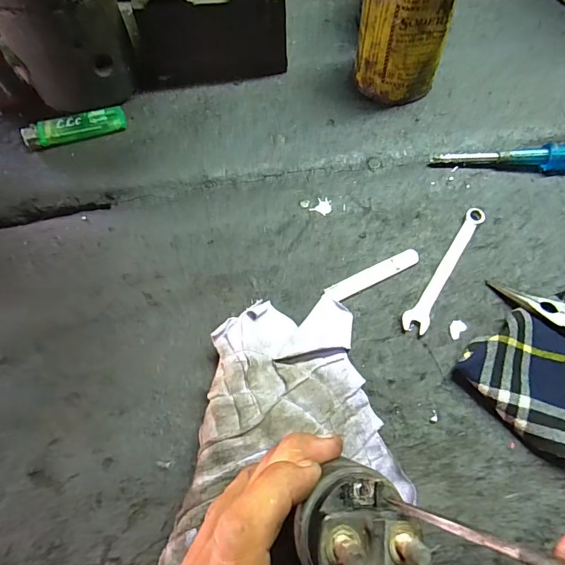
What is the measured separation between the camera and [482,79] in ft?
1.248

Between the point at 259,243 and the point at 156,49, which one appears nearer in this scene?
the point at 259,243

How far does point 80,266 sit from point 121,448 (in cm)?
13.2

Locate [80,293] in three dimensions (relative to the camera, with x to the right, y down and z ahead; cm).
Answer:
(-14.4, 0.7, 31.1)

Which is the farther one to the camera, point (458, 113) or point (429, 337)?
point (458, 113)

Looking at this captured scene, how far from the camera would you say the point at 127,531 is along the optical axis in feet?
0.824

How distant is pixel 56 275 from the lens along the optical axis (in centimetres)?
31.6

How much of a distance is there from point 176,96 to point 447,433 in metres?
0.349

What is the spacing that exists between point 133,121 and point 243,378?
24.7 centimetres

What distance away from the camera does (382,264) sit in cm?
30.2

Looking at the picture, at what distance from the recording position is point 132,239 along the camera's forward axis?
322 millimetres

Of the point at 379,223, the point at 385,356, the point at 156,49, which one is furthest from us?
the point at 156,49

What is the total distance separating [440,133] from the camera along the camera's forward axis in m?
0.351

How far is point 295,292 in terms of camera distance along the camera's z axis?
0.993 feet

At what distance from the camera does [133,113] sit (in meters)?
0.368

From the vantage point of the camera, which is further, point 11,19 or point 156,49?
point 156,49

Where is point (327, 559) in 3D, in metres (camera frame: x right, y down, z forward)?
(0.017, 0.104, 0.164)

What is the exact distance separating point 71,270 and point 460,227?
29.1cm

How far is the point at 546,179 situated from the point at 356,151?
6.38 inches

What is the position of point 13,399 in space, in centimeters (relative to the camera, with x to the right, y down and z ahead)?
(-17.2, 7.4, 28.8)

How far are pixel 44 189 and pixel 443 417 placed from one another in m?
0.342

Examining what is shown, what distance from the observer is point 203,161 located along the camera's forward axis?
34.9 cm

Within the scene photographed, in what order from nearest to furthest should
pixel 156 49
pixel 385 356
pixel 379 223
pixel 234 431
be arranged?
pixel 234 431, pixel 385 356, pixel 379 223, pixel 156 49
